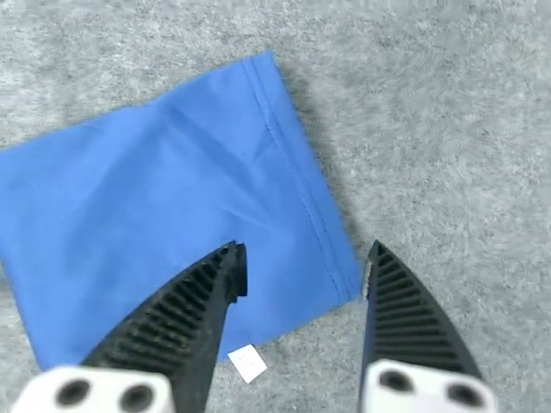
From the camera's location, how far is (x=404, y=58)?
0.243 m

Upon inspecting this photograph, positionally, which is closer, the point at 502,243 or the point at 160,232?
the point at 160,232

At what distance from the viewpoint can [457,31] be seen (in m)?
0.245

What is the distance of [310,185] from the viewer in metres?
0.218

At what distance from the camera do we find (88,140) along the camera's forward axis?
212mm

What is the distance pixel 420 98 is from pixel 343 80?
0.050m

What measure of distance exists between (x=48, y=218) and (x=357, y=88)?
193mm

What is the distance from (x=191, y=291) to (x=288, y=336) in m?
0.152

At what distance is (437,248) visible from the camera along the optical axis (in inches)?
9.92

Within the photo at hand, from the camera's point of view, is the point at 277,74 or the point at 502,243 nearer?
the point at 277,74

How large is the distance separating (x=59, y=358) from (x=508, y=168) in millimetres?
289

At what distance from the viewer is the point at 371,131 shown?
244 mm

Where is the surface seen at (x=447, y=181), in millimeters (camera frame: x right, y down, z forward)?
(112, -13, 249)

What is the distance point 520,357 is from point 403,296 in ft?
0.713

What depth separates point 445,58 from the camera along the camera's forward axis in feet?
0.804

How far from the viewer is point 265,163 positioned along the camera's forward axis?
0.215m

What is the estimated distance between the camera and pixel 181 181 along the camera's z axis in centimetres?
21.4

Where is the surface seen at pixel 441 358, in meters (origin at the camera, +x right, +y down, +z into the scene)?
(0.037, 0.034, 0.086)

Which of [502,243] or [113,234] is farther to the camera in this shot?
[502,243]

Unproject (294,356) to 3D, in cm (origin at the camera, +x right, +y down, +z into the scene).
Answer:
(1.4, 9.7, 24.7)

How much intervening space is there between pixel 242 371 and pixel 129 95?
17.0cm
